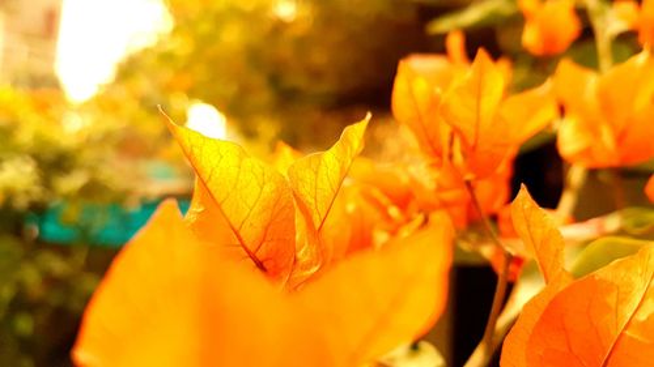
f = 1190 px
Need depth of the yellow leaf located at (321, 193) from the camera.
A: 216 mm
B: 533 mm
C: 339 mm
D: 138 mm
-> A
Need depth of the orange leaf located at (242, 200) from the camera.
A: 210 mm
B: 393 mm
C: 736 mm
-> A
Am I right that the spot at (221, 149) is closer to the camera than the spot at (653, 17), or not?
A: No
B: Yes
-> B
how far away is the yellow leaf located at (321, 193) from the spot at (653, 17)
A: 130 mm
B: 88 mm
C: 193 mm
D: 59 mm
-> A
